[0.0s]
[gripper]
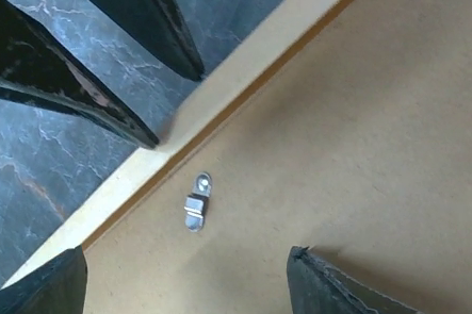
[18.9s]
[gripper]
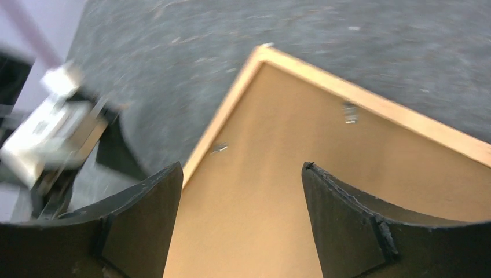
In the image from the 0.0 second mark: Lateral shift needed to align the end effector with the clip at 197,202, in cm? 0.4 right
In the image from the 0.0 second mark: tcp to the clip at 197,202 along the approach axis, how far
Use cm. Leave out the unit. 3.3
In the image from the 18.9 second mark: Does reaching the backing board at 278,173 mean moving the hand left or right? right
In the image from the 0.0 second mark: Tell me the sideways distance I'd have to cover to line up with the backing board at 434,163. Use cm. 7.2 right
